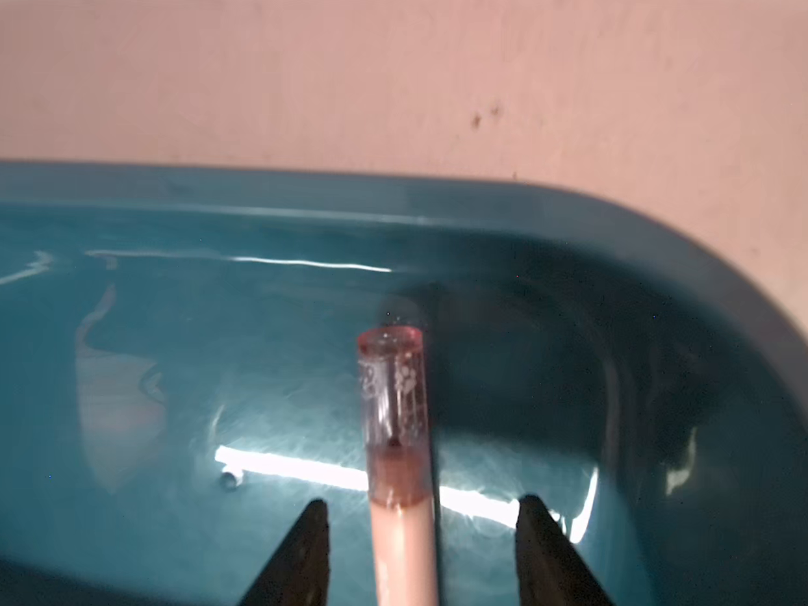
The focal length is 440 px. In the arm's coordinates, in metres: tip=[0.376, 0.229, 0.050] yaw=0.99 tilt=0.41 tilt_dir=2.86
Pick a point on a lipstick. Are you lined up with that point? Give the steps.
Lipstick: pixel (397, 418)
Spot straight below the gripper: (452, 451)
Offset right in the image ≈ -0.014 m
Offset up in the image ≈ 0.012 m
Image right, in the arm's axes = (cos(yaw), sin(yaw)) = (cos(0.99), sin(0.99)) = (0.549, 0.836)
Image up, in the arm's axes = (-sin(yaw), cos(yaw)) = (-0.836, 0.549)
Move = offset right · image right + offset up · image up = -0.014 · (0.549, 0.836) + 0.012 · (-0.836, 0.549) = (-0.018, -0.005) m
Target = tip + move = (0.376, 0.229) + (-0.018, -0.005) = (0.358, 0.224) m
Length of the move = √((-0.018)² + (-0.005)²) = 0.019 m
Lined up (within 0.02 m)? 0.019 < 0.02, so yes
